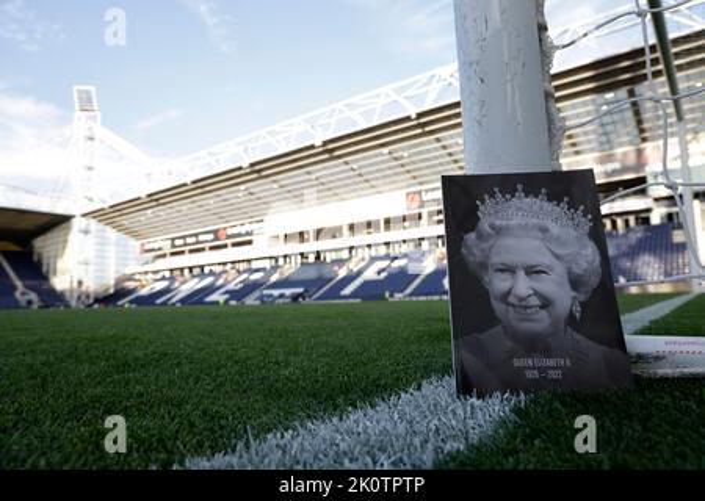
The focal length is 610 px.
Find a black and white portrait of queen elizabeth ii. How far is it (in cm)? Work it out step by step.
Position in the image: (530, 287)
Edges: (500, 176), (556, 387)
Apparent size = √((556 − 500)² + (387 − 176)²) = 218 px
Actual size ≈ 23.0 cm
Distance from the camera = focal length × actual size / apparent size = 610 × 23.0 / 218 = 64.4 cm
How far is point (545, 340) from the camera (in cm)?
63.3
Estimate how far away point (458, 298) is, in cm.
64.6
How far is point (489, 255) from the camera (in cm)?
65.0
